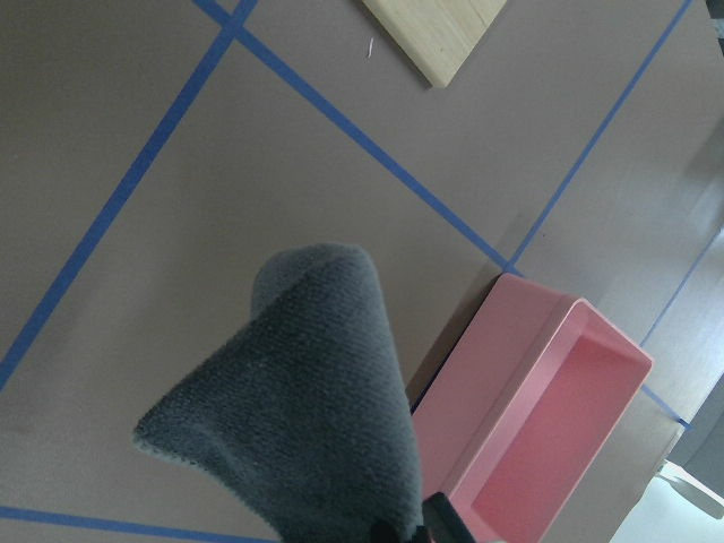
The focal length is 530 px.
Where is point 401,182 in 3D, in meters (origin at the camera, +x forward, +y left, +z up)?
(0.481, -0.035, 0.084)

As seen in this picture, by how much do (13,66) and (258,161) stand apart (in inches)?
6.34

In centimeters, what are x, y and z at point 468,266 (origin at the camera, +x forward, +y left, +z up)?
(57.0, -11.5, 0.9)

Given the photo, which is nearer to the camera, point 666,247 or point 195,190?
point 195,190

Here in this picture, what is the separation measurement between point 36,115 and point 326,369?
0.272 meters

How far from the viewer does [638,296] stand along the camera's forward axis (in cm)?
79.9

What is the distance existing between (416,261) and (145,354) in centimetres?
26.3

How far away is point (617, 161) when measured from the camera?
0.645m

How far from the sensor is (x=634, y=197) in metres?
0.694

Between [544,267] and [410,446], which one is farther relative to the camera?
[544,267]

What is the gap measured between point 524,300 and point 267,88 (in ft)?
1.127

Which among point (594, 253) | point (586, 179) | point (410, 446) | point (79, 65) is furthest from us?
point (594, 253)

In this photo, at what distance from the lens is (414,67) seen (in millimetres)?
445

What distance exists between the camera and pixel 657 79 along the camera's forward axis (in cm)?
63.0

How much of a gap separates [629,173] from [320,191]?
1.452 ft

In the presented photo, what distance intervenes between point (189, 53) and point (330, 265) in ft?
0.835

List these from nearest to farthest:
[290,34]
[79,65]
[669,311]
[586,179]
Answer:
[79,65] < [290,34] < [586,179] < [669,311]

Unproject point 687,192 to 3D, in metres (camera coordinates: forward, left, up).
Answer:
(0.763, -0.472, 0.119)

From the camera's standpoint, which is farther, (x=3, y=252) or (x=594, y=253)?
(x=594, y=253)

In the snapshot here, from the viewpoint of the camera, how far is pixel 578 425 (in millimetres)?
699

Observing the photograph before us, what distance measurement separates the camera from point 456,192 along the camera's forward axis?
522 millimetres

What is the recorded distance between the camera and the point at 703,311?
0.951 meters

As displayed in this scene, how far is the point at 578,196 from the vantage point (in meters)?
0.629
